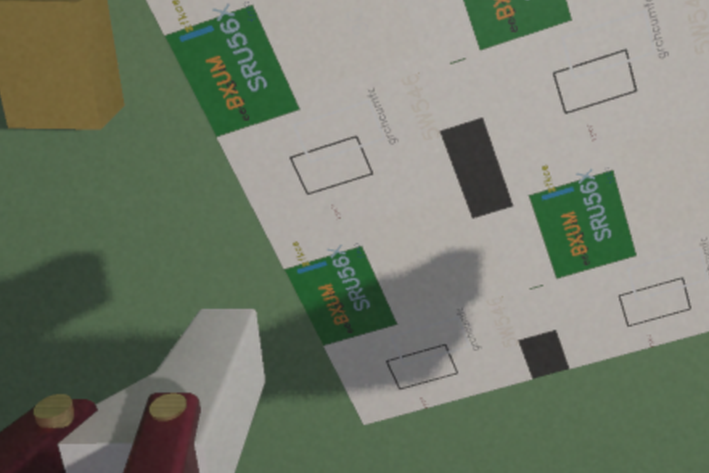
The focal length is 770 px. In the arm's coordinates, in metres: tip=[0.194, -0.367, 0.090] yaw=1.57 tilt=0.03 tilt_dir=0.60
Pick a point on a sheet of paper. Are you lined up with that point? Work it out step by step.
Sheet of paper: pixel (552, 37)
Spot straight below the gripper: (492, 156)
Gap right in the picture ~ 0.013 m
Gap up in the picture ~ 0.031 m
Picture right, in the arm's axes = (cos(yaw), sin(yaw)) = (cos(1.57), sin(1.57)) = (0.001, 1.000)
Picture up, in the arm's axes = (-sin(yaw), cos(yaw)) = (-1.000, 0.001)
Move = gap right * picture right + gap up * picture up = 0.013 * (0.001, 1.000) + 0.031 * (-1.000, 0.001) = (-0.031, 0.013) m
Target = tip + move = (0.194, -0.367) + (-0.031, 0.013) = (0.163, -0.354) m
Length of the move = sqrt((-0.031)**2 + 0.013**2) = 0.034 m
Lined up (within 0.02 m)? 0.034 >= 0.02, so no
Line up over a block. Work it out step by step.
Block: pixel (53, 55)
Spot straight below the gripper: (492, 156)
Gap right in the picture ~ -0.097 m
Gap up in the picture ~ 0.033 m
Picture right, in the arm's axes = (cos(yaw), sin(yaw)) = (cos(1.57), sin(1.57)) = (0.001, 1.000)
Picture up, in the arm's axes = (-sin(yaw), cos(yaw)) = (-1.000, 0.001)
Move = gap right * picture right + gap up * picture up = -0.097 * (0.001, 1.000) + 0.033 * (-1.000, 0.001) = (-0.033, -0.097) m
Target = tip + move = (0.194, -0.367) + (-0.033, -0.097) = (0.161, -0.464) m
Length of the move = sqrt((-0.033)**2 + (-0.097)**2) = 0.102 m
Lined up to begin with (within 0.02 m)? 0.102 >= 0.02, so no
